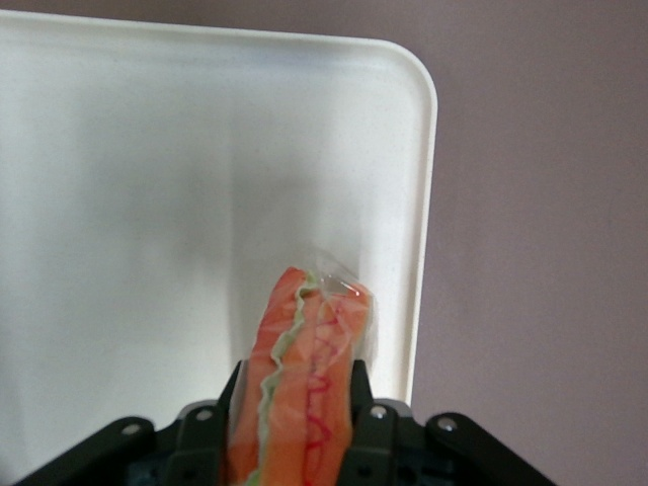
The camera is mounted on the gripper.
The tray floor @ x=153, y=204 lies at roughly 0.218 metres from the camera.
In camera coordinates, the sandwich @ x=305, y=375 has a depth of 0.137 metres.
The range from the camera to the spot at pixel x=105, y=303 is 0.223 metres.
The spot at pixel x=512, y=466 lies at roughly 0.084 metres from the camera.
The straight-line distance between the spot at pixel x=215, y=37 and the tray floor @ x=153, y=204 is 0.097 metres.
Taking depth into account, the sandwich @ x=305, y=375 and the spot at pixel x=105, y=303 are 0.148 metres apart.
